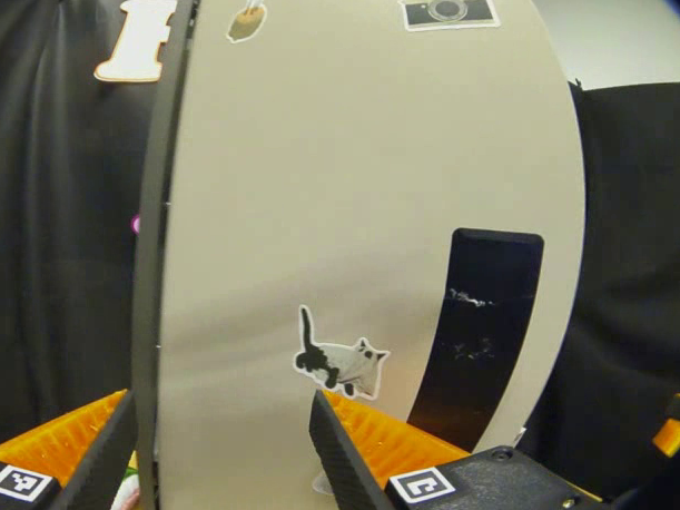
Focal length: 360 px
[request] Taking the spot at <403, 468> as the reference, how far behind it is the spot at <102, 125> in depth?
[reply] 48.8 cm
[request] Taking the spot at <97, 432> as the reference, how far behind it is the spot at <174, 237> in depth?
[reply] 12.3 cm
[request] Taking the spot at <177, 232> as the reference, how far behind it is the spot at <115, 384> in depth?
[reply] 44.0 cm
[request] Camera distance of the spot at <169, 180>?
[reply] 20.5 cm
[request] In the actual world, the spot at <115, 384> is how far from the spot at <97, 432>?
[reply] 75.4 cm
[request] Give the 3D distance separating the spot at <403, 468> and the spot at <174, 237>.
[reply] 19.7 cm
